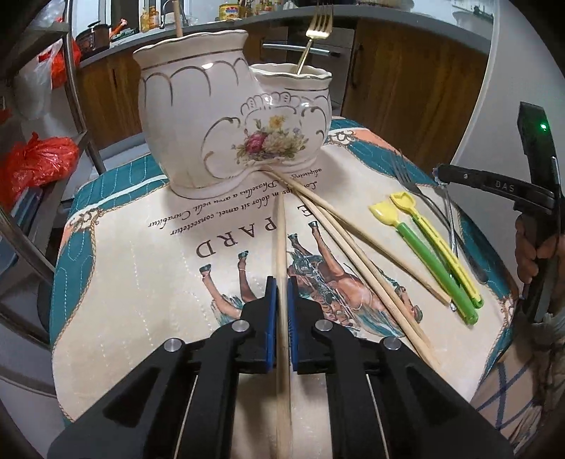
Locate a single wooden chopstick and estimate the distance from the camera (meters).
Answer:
[280,243], 0.153 meters

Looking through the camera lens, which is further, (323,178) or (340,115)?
(340,115)

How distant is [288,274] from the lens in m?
0.137

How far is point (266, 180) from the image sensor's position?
0.197m

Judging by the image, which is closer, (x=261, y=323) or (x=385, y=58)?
(x=261, y=323)

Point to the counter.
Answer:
[388,14]

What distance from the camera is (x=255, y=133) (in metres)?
0.156

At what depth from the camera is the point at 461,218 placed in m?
0.184

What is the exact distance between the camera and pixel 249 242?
0.152 meters

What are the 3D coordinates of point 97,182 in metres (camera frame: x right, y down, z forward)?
(-0.214, -0.058, 0.184)

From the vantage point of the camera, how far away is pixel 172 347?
6.3cm

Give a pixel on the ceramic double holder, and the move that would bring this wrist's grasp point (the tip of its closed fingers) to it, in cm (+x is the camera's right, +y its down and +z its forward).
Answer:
(226, 123), offset (-3.6, -10.7, -0.1)

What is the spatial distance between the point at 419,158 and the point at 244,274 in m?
0.558

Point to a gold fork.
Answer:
(315,31)

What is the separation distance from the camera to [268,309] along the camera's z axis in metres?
0.092

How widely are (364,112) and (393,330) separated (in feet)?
2.136

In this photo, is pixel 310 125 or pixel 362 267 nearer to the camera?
pixel 362 267

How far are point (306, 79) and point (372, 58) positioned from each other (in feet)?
1.758

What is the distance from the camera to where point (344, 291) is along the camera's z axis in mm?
132

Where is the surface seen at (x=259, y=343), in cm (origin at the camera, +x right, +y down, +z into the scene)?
(-0.7, 4.1, 7.2)
